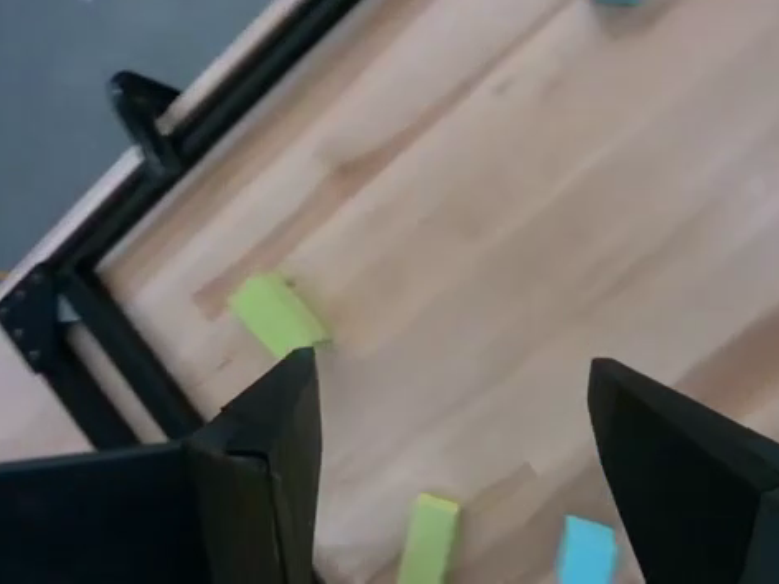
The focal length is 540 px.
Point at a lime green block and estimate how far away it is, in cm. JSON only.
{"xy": [269, 309], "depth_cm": 34.2}
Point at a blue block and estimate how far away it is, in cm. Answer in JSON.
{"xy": [588, 556], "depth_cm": 32.2}
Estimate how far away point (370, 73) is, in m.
0.348
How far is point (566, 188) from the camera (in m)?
0.330
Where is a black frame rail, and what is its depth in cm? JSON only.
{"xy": [60, 284], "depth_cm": 36.6}
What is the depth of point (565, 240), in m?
0.331
